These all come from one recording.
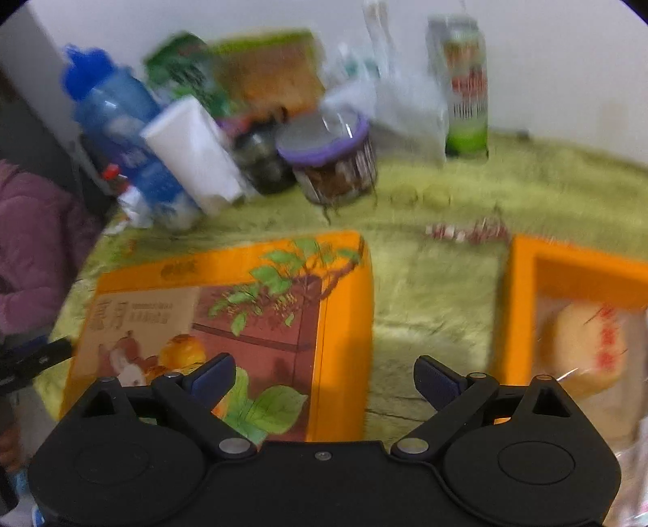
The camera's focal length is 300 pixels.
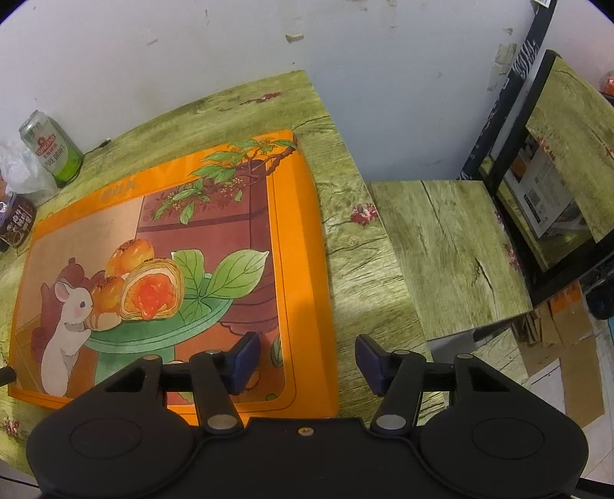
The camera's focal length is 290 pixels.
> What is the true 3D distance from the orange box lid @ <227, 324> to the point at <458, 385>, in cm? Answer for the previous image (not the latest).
Around 20.3 centimetres
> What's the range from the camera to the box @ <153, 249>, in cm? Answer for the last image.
Around 21.9 centimetres
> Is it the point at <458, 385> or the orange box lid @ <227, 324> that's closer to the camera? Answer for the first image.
The point at <458, 385>
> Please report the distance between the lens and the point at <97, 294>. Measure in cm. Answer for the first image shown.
Around 34.4 centimetres
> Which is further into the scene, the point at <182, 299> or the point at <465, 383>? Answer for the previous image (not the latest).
The point at <182, 299>
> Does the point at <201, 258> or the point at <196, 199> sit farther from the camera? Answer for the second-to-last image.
The point at <196, 199>
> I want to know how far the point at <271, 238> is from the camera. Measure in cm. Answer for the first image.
Around 33.6 centimetres
